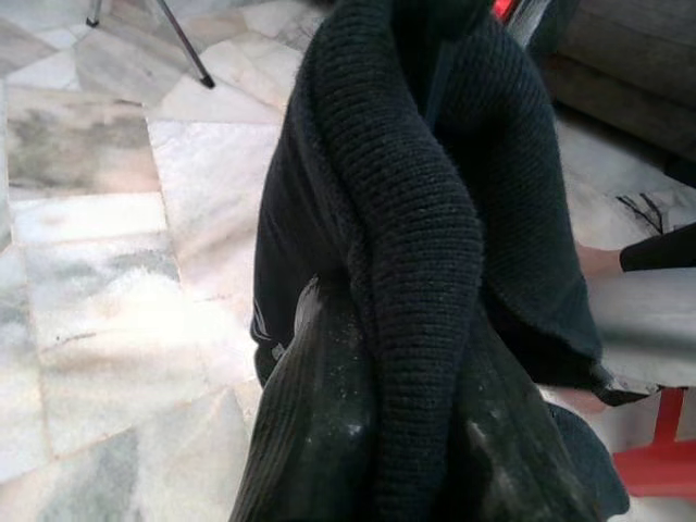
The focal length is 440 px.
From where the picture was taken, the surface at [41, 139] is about 1006 mm away.
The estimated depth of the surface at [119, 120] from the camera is 1062 mm.
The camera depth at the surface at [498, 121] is 72 mm.
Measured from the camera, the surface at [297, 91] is 67 mm away.
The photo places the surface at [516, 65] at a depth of 68 mm.
